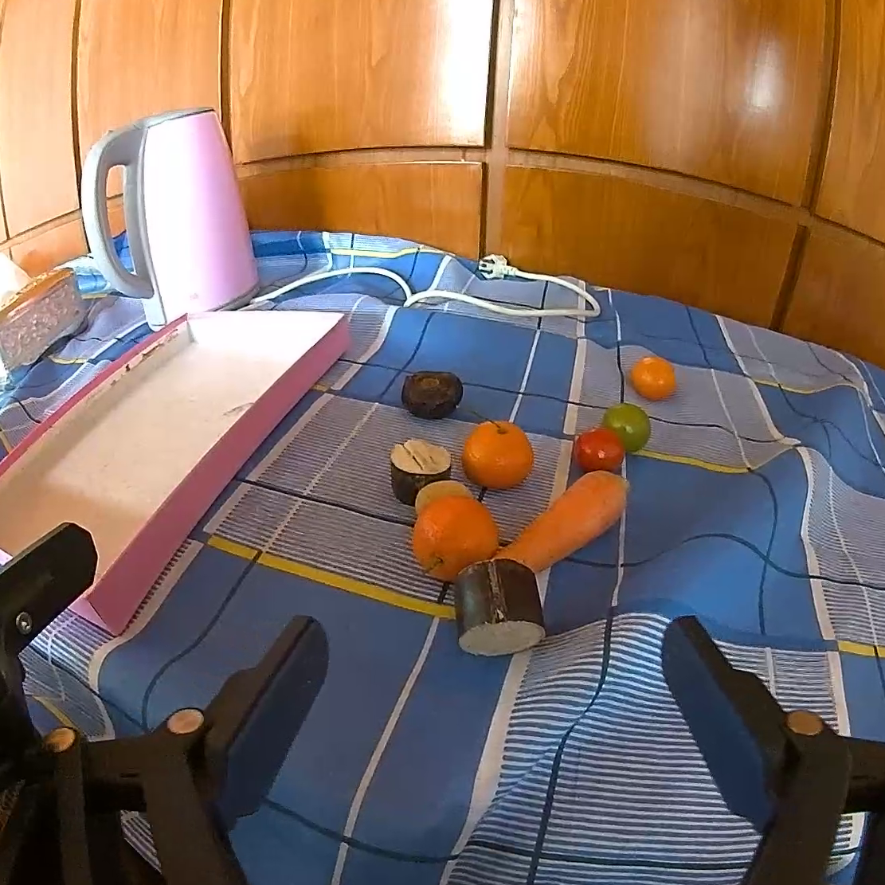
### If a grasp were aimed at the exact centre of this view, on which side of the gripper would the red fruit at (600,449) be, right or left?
right

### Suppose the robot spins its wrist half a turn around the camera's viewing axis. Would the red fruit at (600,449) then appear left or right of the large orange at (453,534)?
left

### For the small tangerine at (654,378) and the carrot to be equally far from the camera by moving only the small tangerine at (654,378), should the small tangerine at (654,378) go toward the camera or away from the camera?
toward the camera

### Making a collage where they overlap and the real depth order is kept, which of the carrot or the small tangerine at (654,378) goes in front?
the carrot

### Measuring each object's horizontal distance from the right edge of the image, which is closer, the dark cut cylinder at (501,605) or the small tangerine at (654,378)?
the small tangerine

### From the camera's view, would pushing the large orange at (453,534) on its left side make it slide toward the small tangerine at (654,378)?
yes

